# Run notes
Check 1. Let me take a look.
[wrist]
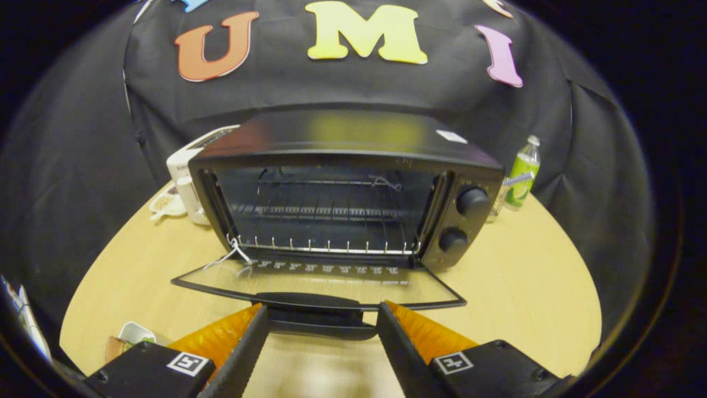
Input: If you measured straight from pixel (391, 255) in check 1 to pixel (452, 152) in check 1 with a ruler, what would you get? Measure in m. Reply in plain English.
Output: As the crow flies, pixel (391, 255) in check 1 to pixel (452, 152) in check 1 is 0.188 m.
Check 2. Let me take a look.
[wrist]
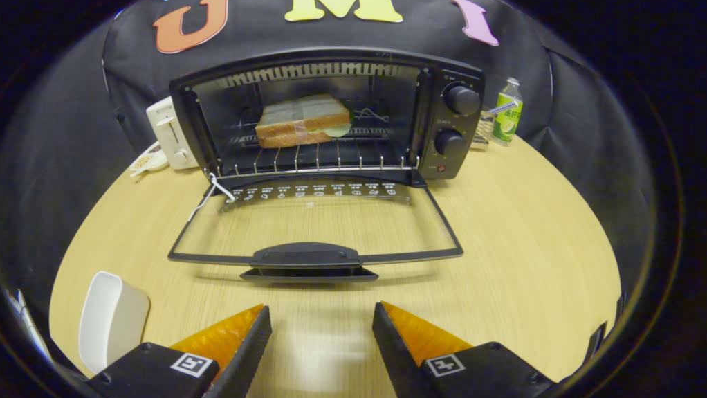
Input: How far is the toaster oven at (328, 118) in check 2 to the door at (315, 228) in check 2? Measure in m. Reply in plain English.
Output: The direct distance between the toaster oven at (328, 118) in check 2 and the door at (315, 228) in check 2 works out to 0.139 m.
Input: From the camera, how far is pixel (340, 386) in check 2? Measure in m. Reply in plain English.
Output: The camera is separated from pixel (340, 386) in check 2 by 0.100 m.
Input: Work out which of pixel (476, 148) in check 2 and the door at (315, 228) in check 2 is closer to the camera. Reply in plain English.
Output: In the comparison between pixel (476, 148) in check 2 and the door at (315, 228) in check 2, the closer to the camera is the door at (315, 228) in check 2.
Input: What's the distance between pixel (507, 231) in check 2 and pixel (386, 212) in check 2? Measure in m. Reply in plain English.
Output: The straight-line distance between pixel (507, 231) in check 2 and pixel (386, 212) in check 2 is 0.176 m.
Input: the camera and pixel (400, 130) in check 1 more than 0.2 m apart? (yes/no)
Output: yes
